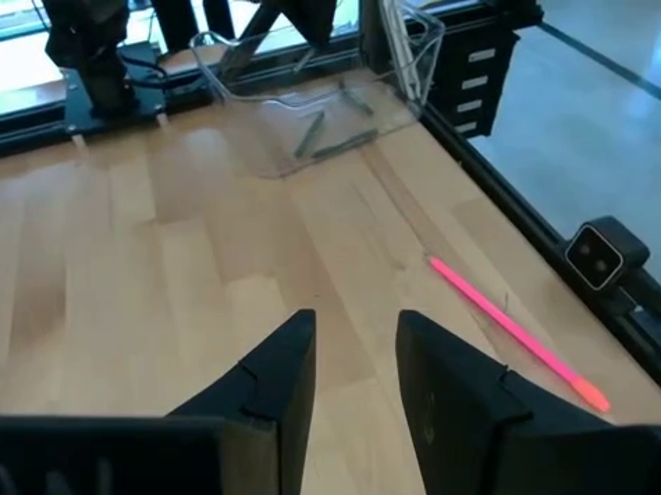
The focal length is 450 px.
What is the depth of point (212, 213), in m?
0.479
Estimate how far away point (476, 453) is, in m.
0.064
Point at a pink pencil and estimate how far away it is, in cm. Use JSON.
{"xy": [586, 390], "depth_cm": 32.8}
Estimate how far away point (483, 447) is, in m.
0.062
